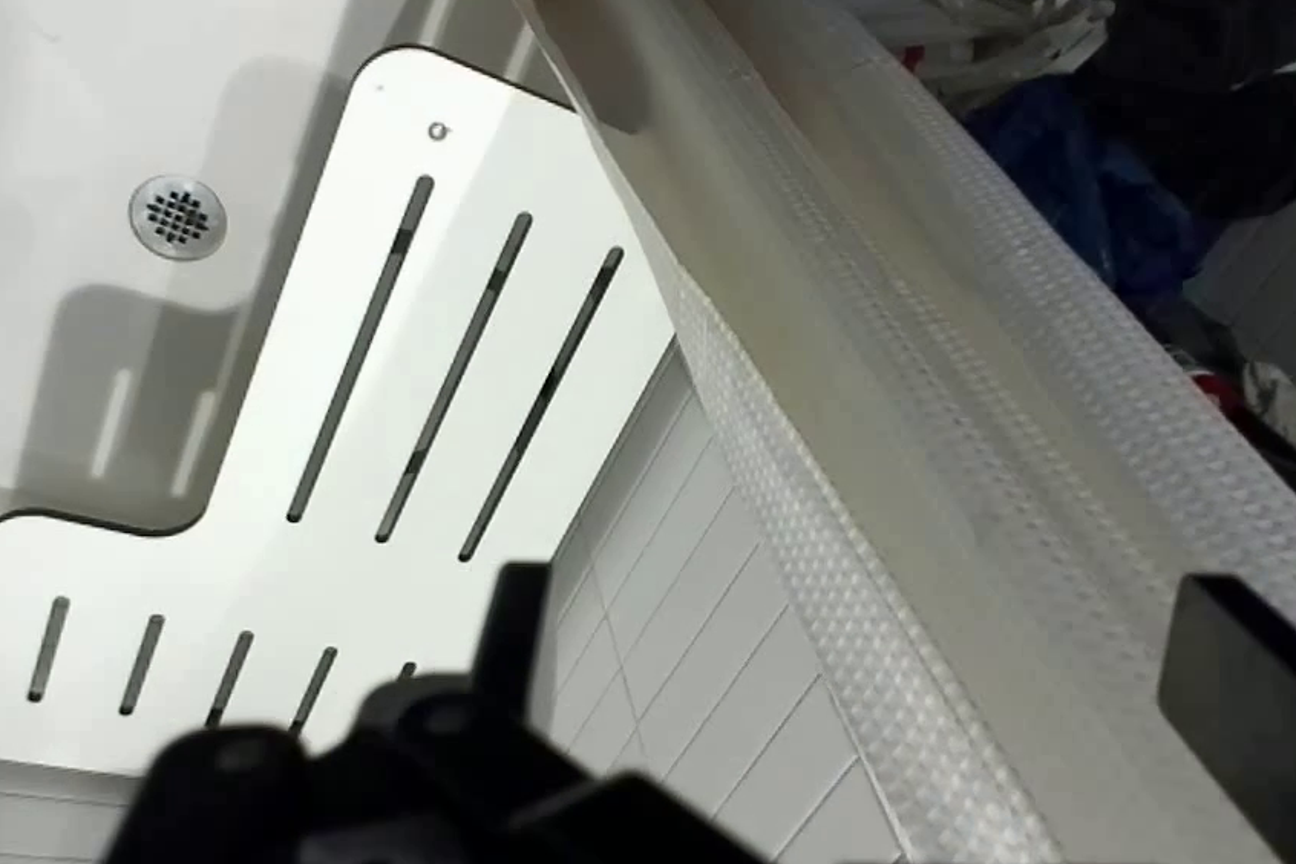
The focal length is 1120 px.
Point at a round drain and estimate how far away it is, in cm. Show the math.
Position in the image: (180, 218)
Opposite edges: (129, 219), (225, 219)
Span in the image = 225 - 129 = 96 px
Actual span: about 11.4 cm
Depth = focal length * actual span / span in the image = 1120 * 11.4 / 96 = 133.0 cm
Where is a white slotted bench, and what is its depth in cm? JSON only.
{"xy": [396, 396], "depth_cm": 104.9}
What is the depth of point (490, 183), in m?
0.946
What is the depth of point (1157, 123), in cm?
149.3
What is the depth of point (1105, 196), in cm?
138.2
